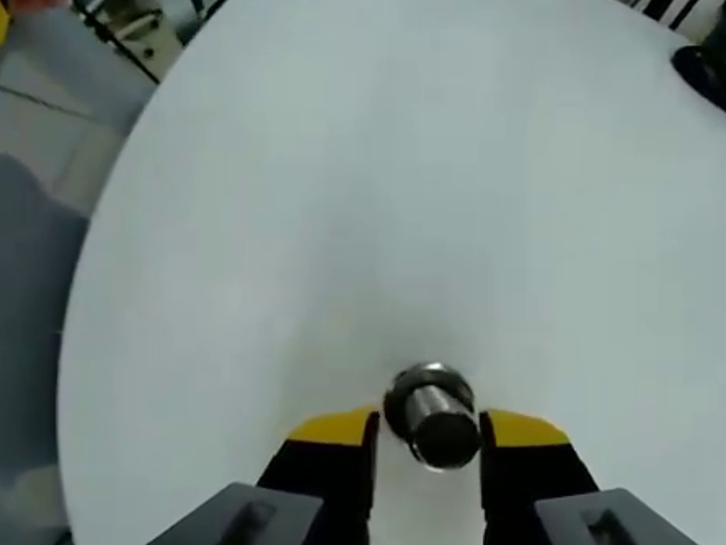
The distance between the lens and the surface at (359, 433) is 88 millimeters.
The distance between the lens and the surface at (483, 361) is 141 millimeters.
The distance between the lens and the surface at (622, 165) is 154 millimeters.
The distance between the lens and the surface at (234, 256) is 163 millimeters.
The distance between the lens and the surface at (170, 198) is 176 millimeters.
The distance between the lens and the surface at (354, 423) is 93 millimeters.
